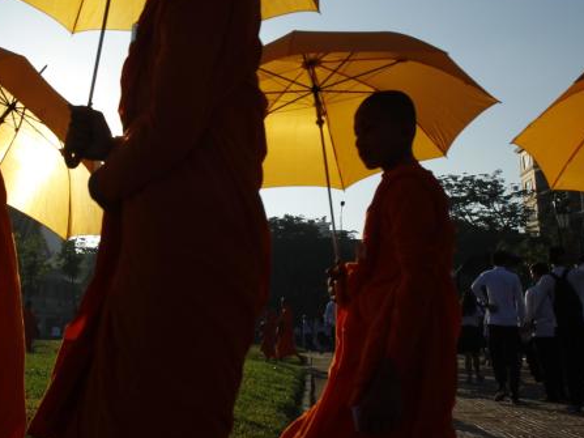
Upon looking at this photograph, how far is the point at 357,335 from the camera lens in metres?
3.97

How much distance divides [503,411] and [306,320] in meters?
41.4

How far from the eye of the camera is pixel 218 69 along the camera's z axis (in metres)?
2.29

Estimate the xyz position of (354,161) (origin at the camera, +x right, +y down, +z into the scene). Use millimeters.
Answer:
(497, -466, 7211)

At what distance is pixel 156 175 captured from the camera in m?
2.19

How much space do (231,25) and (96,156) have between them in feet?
1.65

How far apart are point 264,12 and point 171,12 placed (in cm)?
264

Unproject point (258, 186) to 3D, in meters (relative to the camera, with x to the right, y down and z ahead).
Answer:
(-0.09, -0.09, 2.42)

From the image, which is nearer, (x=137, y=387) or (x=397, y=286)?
(x=137, y=387)

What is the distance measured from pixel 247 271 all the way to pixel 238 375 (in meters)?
0.27

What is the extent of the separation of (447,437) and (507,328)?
36.5 ft

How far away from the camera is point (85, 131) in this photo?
233cm

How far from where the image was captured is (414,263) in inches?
146

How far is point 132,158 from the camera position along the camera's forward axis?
2181 millimetres

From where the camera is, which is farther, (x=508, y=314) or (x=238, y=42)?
(x=508, y=314)

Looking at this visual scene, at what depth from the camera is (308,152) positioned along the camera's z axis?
7.49m

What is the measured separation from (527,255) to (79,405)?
45.1 m

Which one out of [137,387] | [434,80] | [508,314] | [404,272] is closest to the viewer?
[137,387]

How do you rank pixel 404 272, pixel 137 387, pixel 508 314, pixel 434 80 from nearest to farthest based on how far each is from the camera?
pixel 137 387, pixel 404 272, pixel 434 80, pixel 508 314

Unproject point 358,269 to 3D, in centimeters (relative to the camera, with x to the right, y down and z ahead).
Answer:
(29, 22, 408)

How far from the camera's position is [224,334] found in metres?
2.20

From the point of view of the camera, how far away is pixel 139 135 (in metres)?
2.19

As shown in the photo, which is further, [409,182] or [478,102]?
[478,102]
